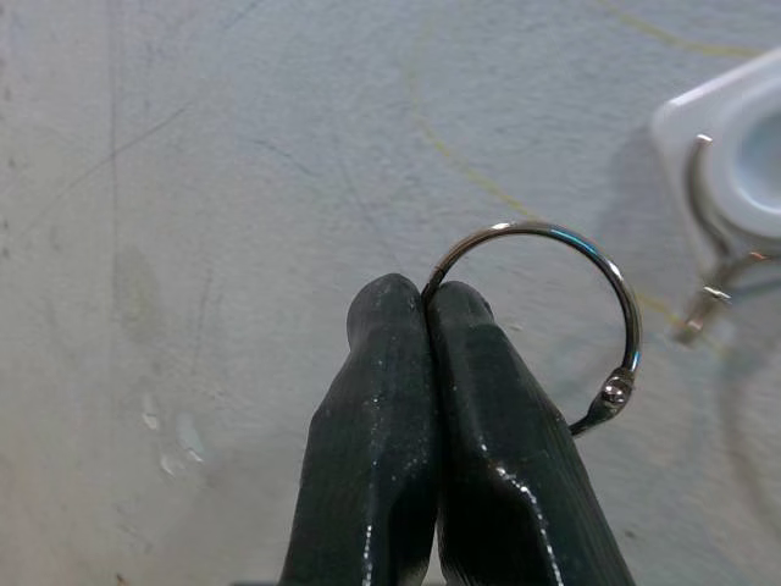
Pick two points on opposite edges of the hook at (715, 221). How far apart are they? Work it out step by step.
Actual span ~ 5.2 cm
Opposite edges: (715, 77), (715, 315)
Apparent span = 315 - 77 = 238 px
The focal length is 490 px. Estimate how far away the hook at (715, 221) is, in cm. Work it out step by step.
Distance from the camera = focal length * actual span / apparent span = 490 * 5.2 / 238 = 10.7 cm
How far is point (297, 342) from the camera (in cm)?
20.2
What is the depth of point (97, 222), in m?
0.296
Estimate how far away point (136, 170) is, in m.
0.258
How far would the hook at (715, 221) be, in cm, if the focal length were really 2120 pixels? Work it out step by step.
Distance from the camera = focal length * actual span / apparent span = 2120 * 5.2 / 238 = 46.3 cm
